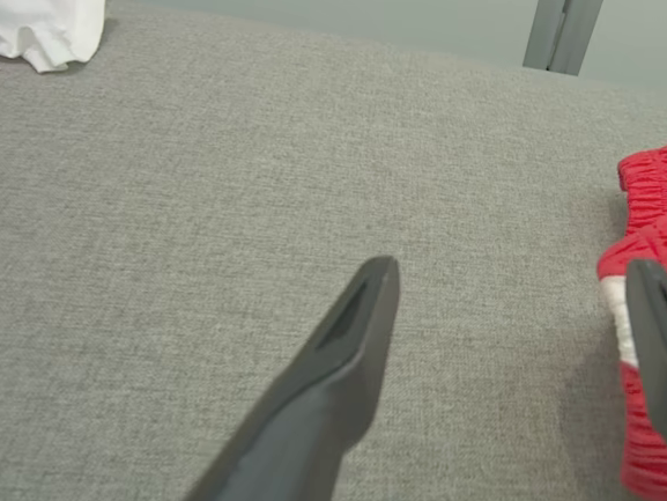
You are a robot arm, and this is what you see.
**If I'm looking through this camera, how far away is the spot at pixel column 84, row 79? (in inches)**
11.9

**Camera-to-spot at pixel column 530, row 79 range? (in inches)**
14.1

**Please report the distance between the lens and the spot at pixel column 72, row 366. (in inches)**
7.2

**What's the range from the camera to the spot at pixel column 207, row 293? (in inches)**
7.9

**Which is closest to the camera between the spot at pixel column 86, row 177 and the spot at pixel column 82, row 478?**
spot at pixel column 82, row 478

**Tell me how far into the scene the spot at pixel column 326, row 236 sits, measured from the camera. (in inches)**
8.7

